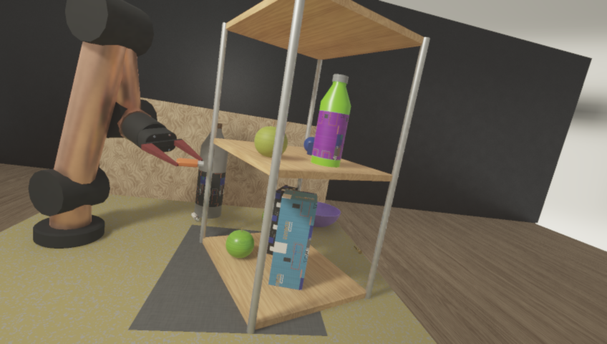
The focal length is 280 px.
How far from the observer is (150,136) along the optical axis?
1.978ft

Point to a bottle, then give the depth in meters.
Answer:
(216, 178), 0.918 meters

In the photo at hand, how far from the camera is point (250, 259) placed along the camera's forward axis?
69.8 centimetres

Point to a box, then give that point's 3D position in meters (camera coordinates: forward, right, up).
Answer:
[293,239], at (0.587, -0.021, -0.138)

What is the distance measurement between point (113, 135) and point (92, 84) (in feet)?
0.418

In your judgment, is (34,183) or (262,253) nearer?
(262,253)

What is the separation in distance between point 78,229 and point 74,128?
237 mm

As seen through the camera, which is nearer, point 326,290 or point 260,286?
point 260,286

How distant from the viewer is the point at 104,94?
23.39 inches

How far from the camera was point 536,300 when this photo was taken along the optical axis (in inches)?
79.95

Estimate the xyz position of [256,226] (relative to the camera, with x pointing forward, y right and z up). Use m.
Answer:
(0.937, -0.155, -0.180)

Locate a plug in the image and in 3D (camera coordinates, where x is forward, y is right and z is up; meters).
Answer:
[190,163], at (0.568, -0.227, 0.018)

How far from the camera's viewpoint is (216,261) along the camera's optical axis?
66.2cm

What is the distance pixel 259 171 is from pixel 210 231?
0.447m

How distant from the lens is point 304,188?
1301 mm

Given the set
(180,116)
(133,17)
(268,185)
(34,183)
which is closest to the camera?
(268,185)

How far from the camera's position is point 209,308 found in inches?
20.70

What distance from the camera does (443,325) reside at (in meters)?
1.583

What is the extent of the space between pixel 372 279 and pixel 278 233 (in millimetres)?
235

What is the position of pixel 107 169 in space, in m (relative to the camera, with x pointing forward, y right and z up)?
(1.123, -0.773, 0.010)
